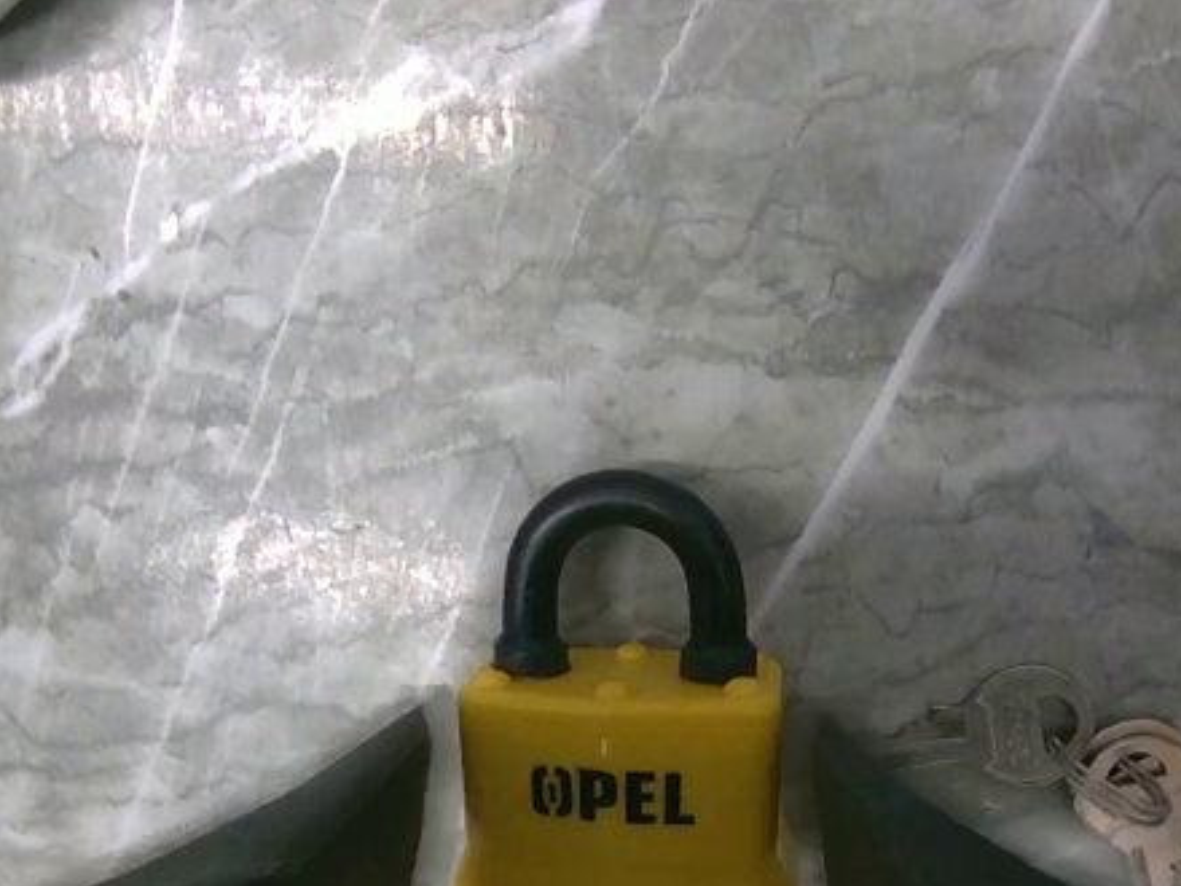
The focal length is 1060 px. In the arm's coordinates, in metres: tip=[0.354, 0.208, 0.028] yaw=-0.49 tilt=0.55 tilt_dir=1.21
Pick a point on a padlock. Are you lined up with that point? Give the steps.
Padlock: at (626, 841)
Spot straight below the gripper: (617, 723)
Error right in the image ≈ 0.003 m
Error up in the image ≈ -0.011 m
Image right, in the arm's axes = (cos(yaw), sin(yaw)) = (cos(-0.49), sin(-0.49)) = (0.882, -0.471)
Image up, in the arm's axes = (-sin(yaw), cos(yaw)) = (0.471, 0.882)
Move = error right * image right + error up * image up = 0.003 * (0.882, -0.471) + (-0.011) * (0.471, 0.882) = (-0.003, -0.011) m
Target = tip + move = (0.354, 0.208) + (-0.003, -0.011) = (0.351, 0.197) m
Distance to move = sqrt((-0.003)^2 + (-0.011)^2) = 0.011 m
Lined up (within 0.02 m)? 0.011 < 0.02, so yes
